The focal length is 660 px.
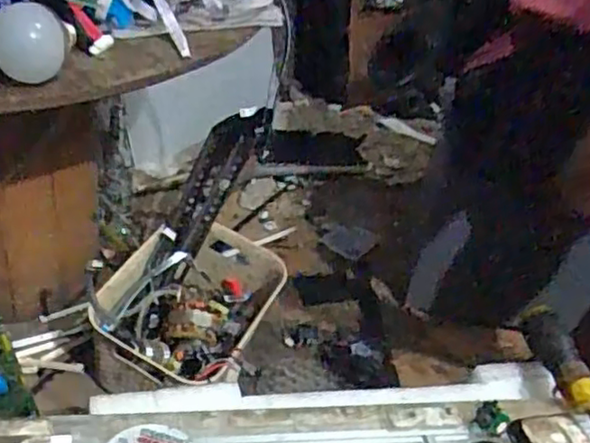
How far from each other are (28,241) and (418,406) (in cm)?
60.4

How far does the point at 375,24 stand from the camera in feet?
6.16

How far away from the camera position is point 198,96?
1.39 m

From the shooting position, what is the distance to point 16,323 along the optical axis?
0.97m

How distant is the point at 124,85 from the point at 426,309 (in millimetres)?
707

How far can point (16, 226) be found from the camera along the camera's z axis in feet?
2.96

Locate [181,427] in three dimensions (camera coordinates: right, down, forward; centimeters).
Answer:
(-9.4, 17.1, 52.5)

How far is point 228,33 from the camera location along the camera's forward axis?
2.542 ft

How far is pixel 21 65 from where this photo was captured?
0.60m

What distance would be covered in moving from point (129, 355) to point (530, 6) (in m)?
0.68

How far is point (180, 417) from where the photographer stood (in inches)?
21.13

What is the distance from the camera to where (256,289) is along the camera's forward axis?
102.4 centimetres

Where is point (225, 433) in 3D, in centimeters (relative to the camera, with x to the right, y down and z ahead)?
(-5.8, 17.8, 53.3)

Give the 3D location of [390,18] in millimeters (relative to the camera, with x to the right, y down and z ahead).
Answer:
(217, -488, 1868)

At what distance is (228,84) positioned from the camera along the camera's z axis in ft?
4.56
